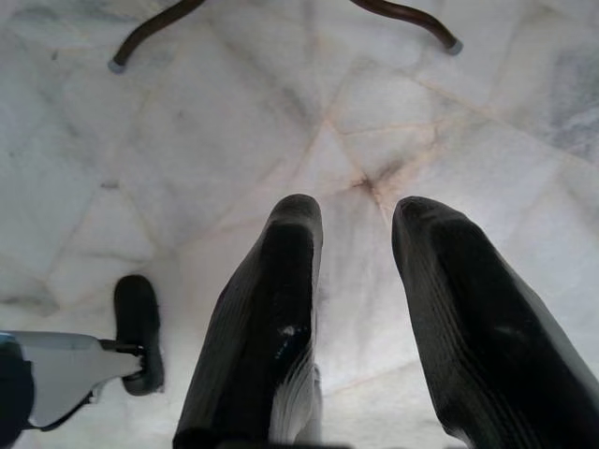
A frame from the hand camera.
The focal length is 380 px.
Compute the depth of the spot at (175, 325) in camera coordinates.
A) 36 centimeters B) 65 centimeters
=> B)
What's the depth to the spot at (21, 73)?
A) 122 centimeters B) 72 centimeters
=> B)
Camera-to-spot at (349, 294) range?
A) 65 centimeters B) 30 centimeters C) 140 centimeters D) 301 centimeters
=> A)
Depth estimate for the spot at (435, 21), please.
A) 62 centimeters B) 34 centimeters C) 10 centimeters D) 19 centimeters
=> A)
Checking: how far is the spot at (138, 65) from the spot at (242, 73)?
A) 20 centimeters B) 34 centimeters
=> A)
